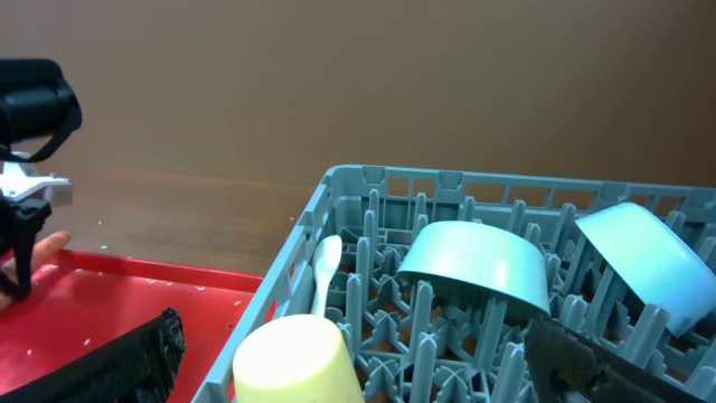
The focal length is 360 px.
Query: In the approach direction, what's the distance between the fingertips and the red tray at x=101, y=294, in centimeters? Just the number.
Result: 22.8
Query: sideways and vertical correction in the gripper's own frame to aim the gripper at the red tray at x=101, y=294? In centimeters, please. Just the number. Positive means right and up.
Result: (-26.8, -17.6)
